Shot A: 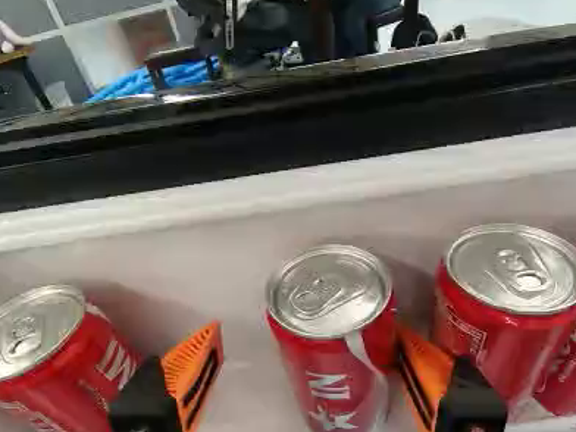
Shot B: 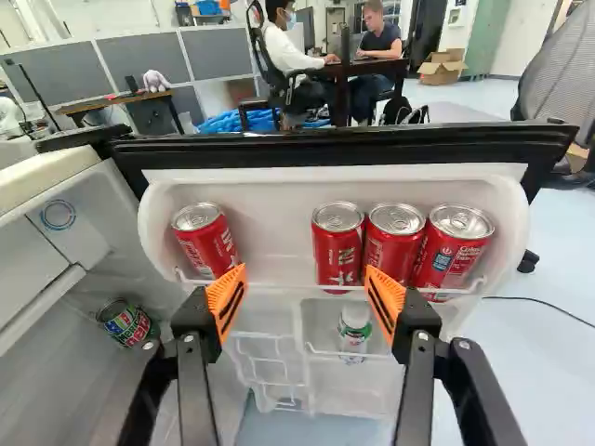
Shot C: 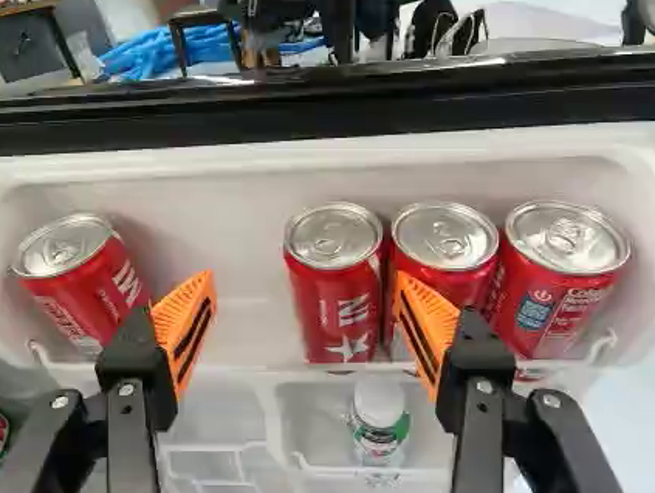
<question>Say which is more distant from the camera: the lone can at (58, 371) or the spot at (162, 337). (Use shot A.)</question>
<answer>the spot at (162, 337)</answer>
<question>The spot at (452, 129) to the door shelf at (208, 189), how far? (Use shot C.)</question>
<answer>about 14.3 centimetres</answer>
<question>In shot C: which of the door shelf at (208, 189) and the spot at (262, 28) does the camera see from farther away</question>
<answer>the spot at (262, 28)</answer>
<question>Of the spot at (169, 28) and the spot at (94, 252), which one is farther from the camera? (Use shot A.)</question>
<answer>the spot at (169, 28)</answer>
